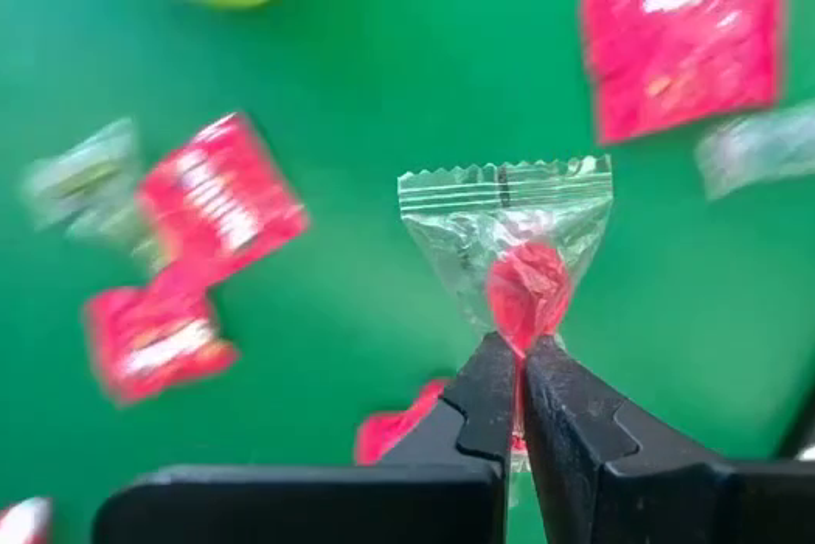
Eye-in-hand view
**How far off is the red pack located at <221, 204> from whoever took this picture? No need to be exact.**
Approx. 29 cm

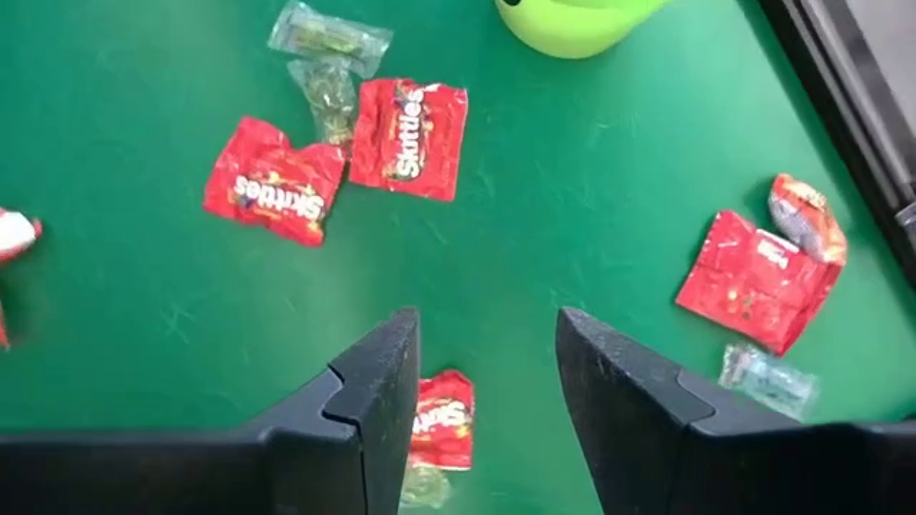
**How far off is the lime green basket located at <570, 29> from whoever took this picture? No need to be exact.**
Approx. 29 cm

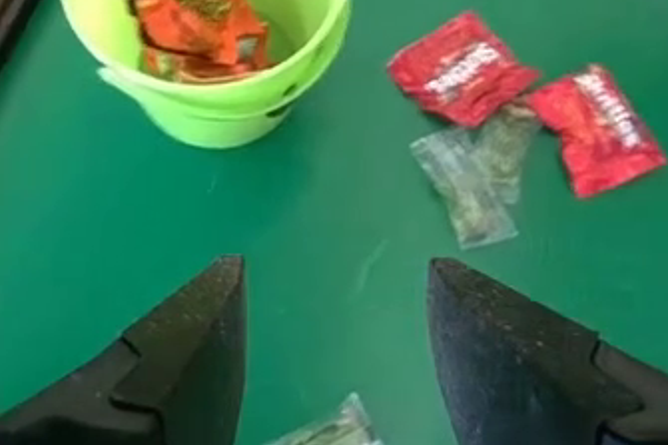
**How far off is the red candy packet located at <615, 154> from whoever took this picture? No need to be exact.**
Approx. 42 cm

